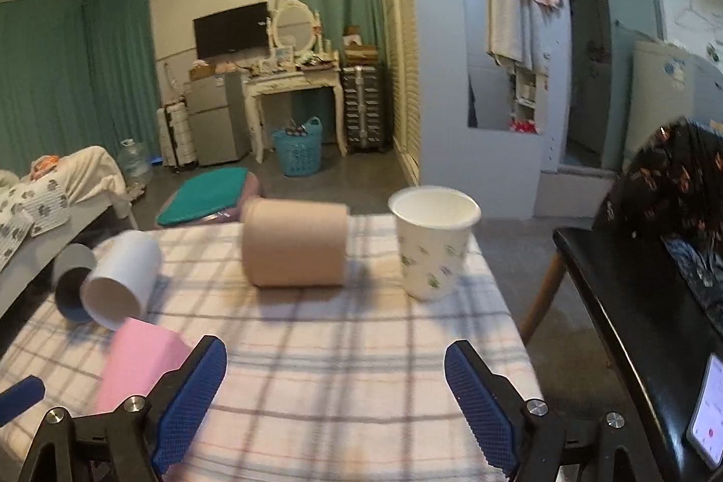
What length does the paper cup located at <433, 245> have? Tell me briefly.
0.095 metres or so.
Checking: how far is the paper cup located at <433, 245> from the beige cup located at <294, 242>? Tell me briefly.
Straight line: 0.111 metres.
